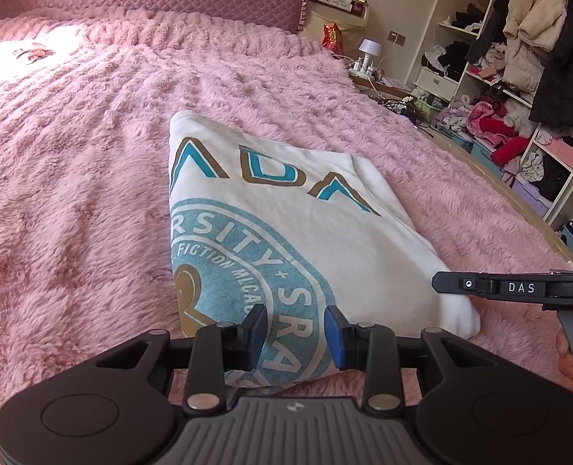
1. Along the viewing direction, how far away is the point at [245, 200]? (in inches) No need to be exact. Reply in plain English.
From the lens, the point at [245, 200] is about 10 inches away.
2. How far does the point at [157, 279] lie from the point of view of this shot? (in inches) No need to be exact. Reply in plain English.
The camera sees the point at [157, 279] at a depth of 8 inches.
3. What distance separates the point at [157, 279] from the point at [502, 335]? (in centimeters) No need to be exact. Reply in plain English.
The actual distance between the point at [157, 279] and the point at [502, 335] is close to 30 centimeters.
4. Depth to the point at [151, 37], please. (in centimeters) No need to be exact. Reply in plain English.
The point at [151, 37] sits 103 centimeters from the camera.
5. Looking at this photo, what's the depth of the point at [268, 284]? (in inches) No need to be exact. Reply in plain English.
The point at [268, 284] sits 7 inches from the camera.
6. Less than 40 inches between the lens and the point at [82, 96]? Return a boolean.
true
